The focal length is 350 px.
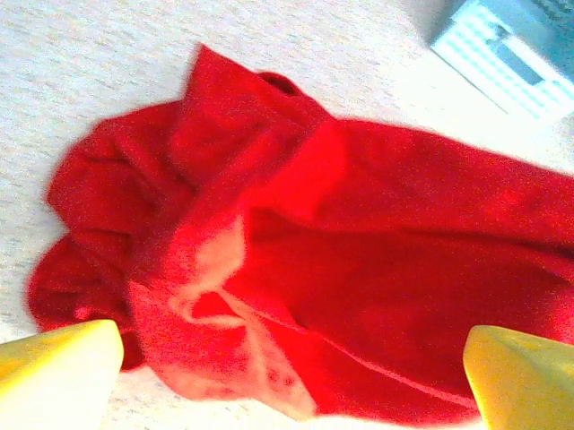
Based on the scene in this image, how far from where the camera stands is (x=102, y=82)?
0.286 metres

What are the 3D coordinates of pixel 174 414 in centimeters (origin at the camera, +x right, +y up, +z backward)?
(-7.5, -13.4, -23.1)

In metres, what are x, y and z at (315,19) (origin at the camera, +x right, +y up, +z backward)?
(0.033, 0.229, -0.406)

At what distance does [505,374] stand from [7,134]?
1.035 ft

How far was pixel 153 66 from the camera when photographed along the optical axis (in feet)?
1.010

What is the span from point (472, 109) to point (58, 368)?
0.523 meters

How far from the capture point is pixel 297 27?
391 millimetres

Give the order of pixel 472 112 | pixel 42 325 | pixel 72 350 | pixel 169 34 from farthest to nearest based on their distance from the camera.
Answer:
pixel 472 112, pixel 169 34, pixel 42 325, pixel 72 350

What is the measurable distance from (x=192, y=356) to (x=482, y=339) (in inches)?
6.00

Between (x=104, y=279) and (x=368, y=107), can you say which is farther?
(x=368, y=107)

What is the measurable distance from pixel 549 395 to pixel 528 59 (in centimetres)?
47.7

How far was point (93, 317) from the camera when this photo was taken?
0.212m

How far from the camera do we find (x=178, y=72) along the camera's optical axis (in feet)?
1.036

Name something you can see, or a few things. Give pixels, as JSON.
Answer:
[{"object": "t-shirt", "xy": [359, 260]}]

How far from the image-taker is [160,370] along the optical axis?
0.187 metres

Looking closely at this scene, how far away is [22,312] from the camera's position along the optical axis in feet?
0.719

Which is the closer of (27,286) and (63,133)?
(27,286)

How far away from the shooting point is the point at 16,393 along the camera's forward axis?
0.200ft
